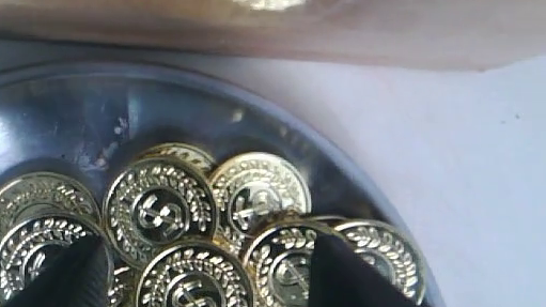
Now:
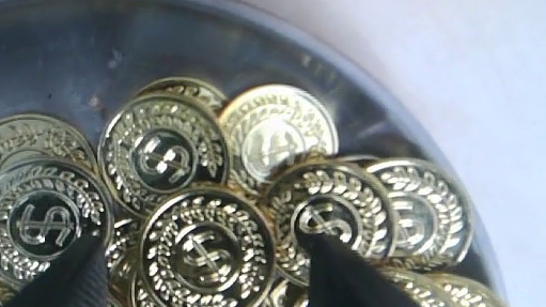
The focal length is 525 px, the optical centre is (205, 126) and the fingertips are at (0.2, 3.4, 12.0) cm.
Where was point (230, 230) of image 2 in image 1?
[216, 279]
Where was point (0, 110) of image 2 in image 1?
[20, 168]
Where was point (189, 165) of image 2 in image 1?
[182, 220]
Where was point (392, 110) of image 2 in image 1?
[357, 178]
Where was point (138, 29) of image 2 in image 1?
[141, 102]
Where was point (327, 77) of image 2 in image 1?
[301, 147]
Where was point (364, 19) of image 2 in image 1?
[334, 98]
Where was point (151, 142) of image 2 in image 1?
[149, 199]
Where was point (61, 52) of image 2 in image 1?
[74, 120]
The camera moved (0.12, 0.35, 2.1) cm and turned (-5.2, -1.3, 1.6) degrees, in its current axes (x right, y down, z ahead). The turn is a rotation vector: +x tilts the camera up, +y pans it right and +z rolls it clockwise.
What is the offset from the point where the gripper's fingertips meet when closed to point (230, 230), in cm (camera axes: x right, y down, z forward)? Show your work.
Match in image 1: (216, 279)
Lens distortion: small
Without the rotation = (216, 279) rotated by (5.2, 1.3, -1.6) degrees = (231, 228)
Parallax in y = 228 - 230 = -2 px, too small to triangulate
Estimated depth ~ 12.4 cm
Right of the camera = (x - centre x) * depth / focal length = (230 - 205) * 12.4 / 525 = 0.6 cm
Down from the camera = (y - centre y) * depth / focal length = (230 - 126) * 12.4 / 525 = 2.5 cm
Offset = (right, down, depth) - fingertips = (0.6, 2.5, 12.4) - (0.2, 3.4, 12.0) = (0.4, -0.9, 0.4) cm
If I closed now, would that point be between the fingertips? maybe
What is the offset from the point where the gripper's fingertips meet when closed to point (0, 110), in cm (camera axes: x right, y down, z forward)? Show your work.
Match in image 1: (20, 168)
Lens distortion: small
Without the rotation = (20, 168) rotated by (5.2, 1.3, -1.6) degrees = (34, 125)
Parallax in x = 34 - 0 = 34 px
Pixels from centre = 34 - 205 = -171 px
Depth = (focal length * move right - pixels from centre * move ahead) / parallax = (525 * 0.12 - (-171) * 2.1) / 34 = (63 - (-359.1)) / 34 = 422.1 / 34 = 12.4 cm
Right of the camera = (x - centre x) * depth / focal length = (0 - 205) * 12.4 / 525 = -4.8 cm
Down from the camera = (y - centre y) * depth / focal length = (110 - 126) * 12.4 / 525 = -0.4 cm
Offset = (right, down, depth) - fingertips = (-4.8, -0.4, 12.4) - (0.2, 3.4, 12.0) = (-5.0, -3.8, 0.4) cm
If I closed now, would that point be between the fingertips? no
